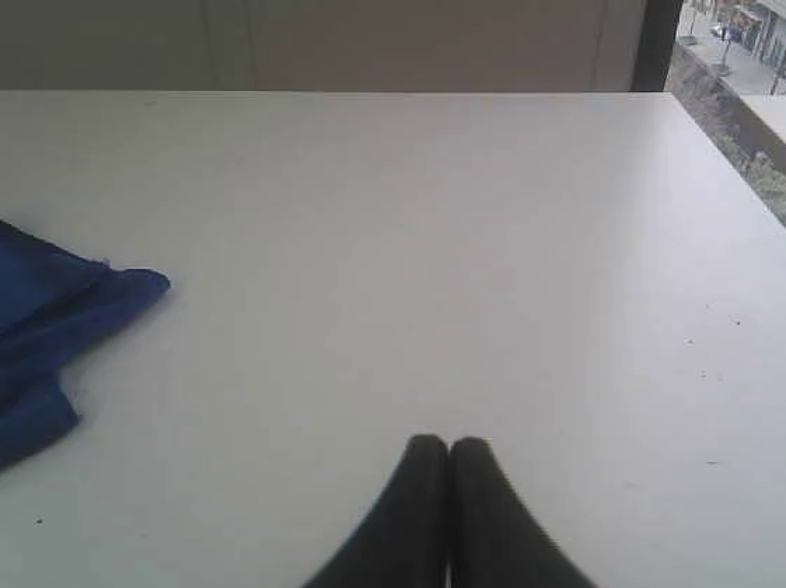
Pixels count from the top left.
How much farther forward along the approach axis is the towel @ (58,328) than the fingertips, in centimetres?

23.9 cm

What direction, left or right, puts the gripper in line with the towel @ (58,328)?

Left

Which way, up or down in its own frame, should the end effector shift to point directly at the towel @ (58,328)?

Down

